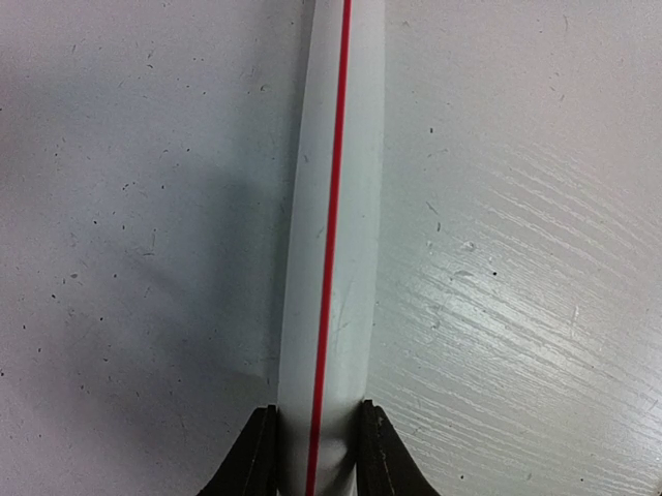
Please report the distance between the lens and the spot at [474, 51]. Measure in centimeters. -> It's 11 centimeters away.
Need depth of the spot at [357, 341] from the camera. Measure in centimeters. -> It's 11 centimeters away.
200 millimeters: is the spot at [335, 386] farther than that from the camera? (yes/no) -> no
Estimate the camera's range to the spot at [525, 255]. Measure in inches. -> It's 4 inches away.
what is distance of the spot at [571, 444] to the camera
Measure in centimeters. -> Estimated at 9 centimeters.
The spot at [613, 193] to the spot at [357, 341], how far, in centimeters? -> That's roughly 11 centimeters.
